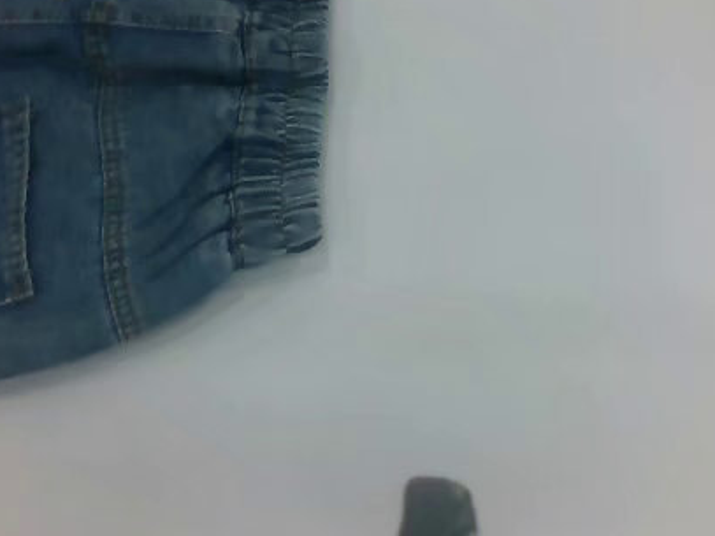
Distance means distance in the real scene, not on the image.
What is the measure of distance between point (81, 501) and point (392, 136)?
0.23 metres

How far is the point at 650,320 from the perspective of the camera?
0.47 metres

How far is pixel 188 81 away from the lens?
529 mm

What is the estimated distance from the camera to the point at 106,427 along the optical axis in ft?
1.49

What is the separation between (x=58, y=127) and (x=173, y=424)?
0.16m

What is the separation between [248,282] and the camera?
0.49 m

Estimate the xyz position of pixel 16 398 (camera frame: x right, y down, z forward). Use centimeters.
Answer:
(-14.7, 5.6, 46.2)

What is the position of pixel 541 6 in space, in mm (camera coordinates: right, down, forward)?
(99, -141, 575)

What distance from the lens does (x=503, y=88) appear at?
0.55 metres

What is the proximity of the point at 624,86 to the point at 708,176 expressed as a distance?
0.214 feet

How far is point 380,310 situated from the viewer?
480 mm

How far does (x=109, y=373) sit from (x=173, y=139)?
11.8 centimetres

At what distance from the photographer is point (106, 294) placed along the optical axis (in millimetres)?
475

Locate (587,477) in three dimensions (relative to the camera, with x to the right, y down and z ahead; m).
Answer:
(0.094, 0.085, 0.438)

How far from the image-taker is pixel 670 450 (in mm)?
443

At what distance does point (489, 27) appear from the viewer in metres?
0.57

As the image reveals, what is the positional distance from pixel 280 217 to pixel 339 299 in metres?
0.05

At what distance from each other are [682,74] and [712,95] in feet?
0.06
